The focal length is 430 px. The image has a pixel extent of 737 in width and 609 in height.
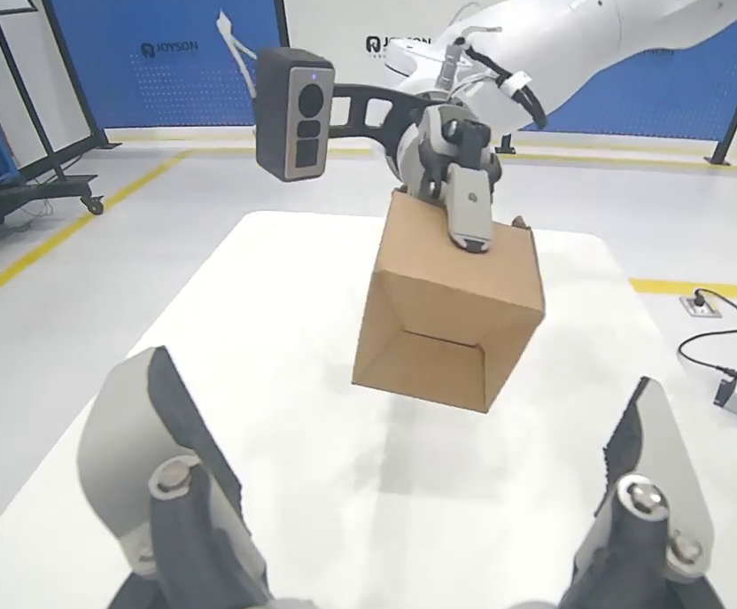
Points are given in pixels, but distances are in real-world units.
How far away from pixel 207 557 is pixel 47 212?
9.903ft

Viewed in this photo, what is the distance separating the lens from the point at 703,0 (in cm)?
31.6

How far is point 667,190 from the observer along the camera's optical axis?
2.427m

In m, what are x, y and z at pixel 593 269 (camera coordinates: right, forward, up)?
(0.329, 0.598, 0.054)

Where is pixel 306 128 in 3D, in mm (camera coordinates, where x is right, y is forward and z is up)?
(-35, 260, 100)

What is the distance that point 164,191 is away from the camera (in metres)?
2.657

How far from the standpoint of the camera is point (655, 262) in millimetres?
1762

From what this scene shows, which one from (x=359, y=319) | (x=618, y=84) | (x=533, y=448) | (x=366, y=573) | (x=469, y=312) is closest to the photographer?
(x=469, y=312)

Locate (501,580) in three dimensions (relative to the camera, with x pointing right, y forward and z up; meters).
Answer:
(0.088, 0.254, -0.184)

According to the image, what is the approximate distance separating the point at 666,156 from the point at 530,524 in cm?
351.6

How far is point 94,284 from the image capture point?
5.984 feet

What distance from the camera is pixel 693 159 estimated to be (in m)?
2.847

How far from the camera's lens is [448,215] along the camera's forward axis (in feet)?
0.716

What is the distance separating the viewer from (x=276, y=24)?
283.6 cm

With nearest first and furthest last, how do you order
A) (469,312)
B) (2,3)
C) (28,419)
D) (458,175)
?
1. (469,312)
2. (458,175)
3. (28,419)
4. (2,3)

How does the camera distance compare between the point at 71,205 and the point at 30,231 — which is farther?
the point at 71,205

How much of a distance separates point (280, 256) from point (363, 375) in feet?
1.421

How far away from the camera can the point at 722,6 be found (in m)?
0.321

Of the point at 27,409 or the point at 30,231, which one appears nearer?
the point at 27,409

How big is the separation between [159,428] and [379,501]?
26.5 centimetres

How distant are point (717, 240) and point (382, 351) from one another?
2395 mm

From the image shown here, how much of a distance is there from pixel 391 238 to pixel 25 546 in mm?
335

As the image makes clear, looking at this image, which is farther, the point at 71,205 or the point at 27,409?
the point at 71,205
